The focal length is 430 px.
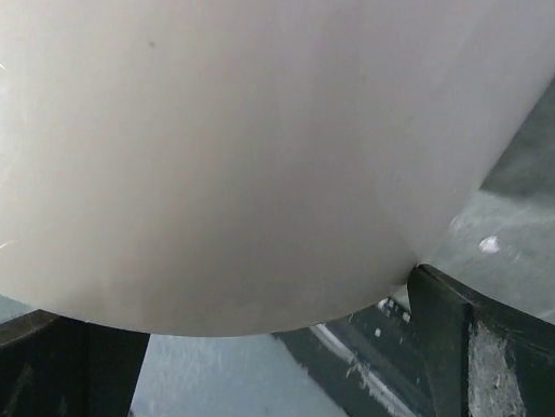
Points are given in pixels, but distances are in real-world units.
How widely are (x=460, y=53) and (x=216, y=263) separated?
6.5 cm

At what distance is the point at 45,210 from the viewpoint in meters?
0.083

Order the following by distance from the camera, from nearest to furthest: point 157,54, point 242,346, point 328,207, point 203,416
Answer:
point 157,54 < point 328,207 < point 242,346 < point 203,416

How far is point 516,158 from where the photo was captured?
8.78 inches

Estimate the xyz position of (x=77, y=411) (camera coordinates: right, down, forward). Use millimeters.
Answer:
(-45, 46, 96)

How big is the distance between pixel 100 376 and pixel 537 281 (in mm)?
220

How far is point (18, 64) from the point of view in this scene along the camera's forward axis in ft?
0.258

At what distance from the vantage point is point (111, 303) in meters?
0.094

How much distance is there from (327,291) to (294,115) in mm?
49

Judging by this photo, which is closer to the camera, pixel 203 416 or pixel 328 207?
pixel 328 207

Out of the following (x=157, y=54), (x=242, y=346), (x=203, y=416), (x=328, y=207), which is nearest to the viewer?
(x=157, y=54)

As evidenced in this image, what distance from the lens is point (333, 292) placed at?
0.356 ft

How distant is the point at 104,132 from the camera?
76 millimetres

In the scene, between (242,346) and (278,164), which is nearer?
(278,164)

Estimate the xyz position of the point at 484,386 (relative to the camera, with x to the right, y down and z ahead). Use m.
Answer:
(0.044, 0.038, 0.086)

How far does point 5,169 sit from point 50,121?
12 millimetres

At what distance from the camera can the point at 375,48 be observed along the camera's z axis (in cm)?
7.4

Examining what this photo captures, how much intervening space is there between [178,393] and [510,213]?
18.71 inches

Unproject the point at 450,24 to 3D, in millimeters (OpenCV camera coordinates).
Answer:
(32, -34, 76)

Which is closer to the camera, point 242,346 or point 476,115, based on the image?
point 476,115

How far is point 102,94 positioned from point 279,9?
0.033 m

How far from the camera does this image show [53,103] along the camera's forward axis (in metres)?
0.079

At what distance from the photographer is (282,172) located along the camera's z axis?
0.270ft
